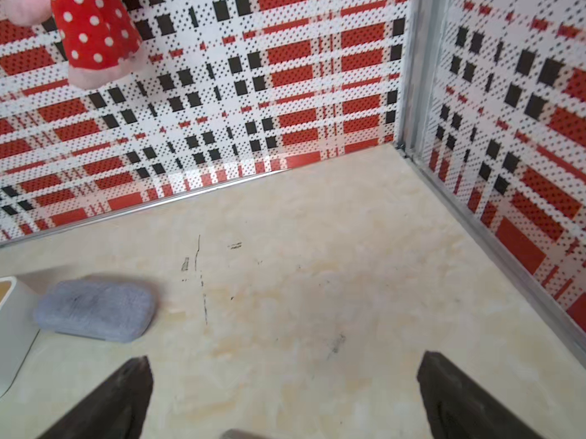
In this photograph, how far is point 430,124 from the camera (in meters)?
0.508

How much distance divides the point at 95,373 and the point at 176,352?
0.316ft

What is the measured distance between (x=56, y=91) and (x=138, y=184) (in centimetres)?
18.4

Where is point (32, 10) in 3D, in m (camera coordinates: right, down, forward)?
(-0.261, -0.194, 0.269)

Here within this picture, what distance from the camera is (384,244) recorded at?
0.377m

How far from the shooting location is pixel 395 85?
0.500 meters

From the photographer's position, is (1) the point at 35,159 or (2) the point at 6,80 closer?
(2) the point at 6,80

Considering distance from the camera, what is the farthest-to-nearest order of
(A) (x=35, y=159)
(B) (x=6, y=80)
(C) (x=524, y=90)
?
(A) (x=35, y=159) → (B) (x=6, y=80) → (C) (x=524, y=90)

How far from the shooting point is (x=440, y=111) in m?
0.475

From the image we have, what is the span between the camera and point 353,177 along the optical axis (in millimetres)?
482

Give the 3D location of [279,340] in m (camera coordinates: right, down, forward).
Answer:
(-0.016, 0.125, 0.309)

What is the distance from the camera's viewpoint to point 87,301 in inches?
13.05

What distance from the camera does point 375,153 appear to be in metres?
0.518

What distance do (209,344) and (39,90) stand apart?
1.403ft

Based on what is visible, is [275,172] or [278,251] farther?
[275,172]

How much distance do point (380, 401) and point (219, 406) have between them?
6.04 inches

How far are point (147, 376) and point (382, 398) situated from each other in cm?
23.4

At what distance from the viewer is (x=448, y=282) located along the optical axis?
0.328 metres

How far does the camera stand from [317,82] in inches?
18.84

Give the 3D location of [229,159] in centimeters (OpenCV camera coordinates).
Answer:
(-12.6, -10.9, 54.6)

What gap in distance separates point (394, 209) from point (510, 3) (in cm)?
24.7

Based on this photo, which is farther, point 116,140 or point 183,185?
point 183,185

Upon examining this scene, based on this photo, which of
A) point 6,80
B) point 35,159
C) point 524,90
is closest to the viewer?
point 524,90
